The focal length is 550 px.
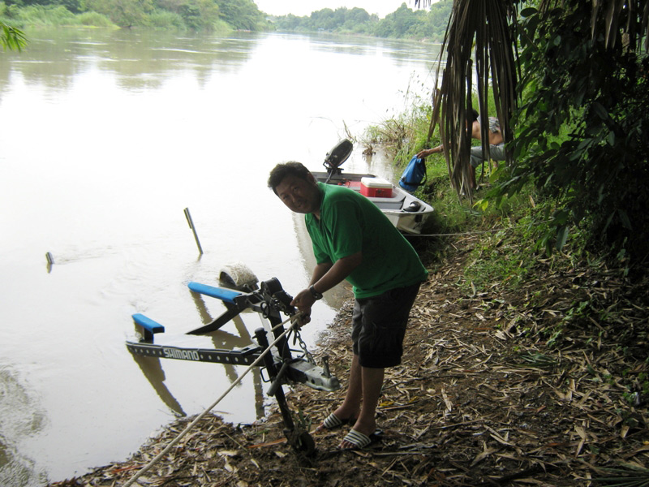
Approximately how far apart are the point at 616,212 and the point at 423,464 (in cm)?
212

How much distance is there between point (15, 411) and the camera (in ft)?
14.3

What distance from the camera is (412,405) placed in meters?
3.59

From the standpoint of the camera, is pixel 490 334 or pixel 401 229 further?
pixel 401 229

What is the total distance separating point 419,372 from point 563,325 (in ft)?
3.52

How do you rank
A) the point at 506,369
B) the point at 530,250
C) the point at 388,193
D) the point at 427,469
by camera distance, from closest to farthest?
the point at 427,469
the point at 506,369
the point at 530,250
the point at 388,193

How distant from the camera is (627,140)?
3.21 metres

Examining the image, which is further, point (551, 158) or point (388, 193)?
point (388, 193)

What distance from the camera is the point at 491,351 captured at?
4051mm

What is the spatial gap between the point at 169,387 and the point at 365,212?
2.82 metres

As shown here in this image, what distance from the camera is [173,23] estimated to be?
51.8 m

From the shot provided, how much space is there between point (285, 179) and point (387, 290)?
798mm

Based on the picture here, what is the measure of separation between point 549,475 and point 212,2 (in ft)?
197

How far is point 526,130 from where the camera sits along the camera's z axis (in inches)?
136

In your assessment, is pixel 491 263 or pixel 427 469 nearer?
pixel 427 469

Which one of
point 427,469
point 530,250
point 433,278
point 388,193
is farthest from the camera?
point 388,193

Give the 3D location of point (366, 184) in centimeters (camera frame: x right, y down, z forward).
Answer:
(55, -77, 720)

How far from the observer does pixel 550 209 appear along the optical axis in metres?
4.08

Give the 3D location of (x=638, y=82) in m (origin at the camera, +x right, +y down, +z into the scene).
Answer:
(2.07, -1.06, 3.61)

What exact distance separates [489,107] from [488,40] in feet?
21.6

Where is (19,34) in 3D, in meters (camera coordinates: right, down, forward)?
(-2.50, -1.72, 4.52)

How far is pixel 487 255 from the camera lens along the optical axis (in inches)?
220

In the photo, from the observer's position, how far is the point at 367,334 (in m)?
2.98
